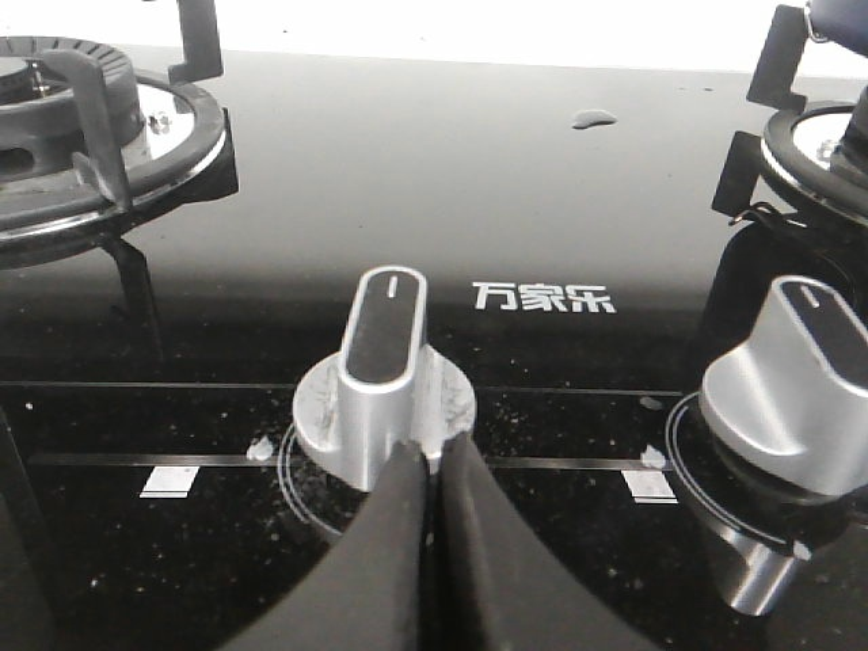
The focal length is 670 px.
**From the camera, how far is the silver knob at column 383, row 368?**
Maybe 5.2 in.

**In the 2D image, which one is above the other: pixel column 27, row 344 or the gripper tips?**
Pixel column 27, row 344 appears above the gripper tips in the 2D image.

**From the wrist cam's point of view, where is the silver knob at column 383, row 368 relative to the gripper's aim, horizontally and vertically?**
The offset is 0.4 in left and 0.5 in up.

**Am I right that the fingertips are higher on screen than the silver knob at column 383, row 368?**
No.

